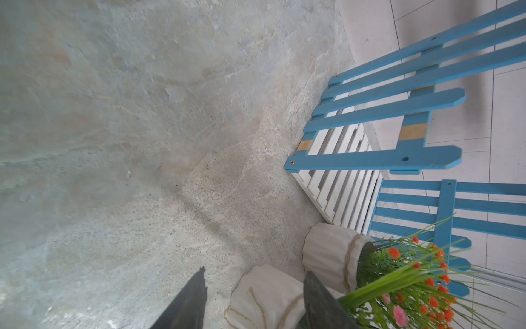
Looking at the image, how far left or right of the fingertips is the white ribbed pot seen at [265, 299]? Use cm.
right: 0.7
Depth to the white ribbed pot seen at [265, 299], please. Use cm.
17.8
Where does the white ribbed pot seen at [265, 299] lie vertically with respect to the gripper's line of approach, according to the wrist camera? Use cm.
down: 9.8
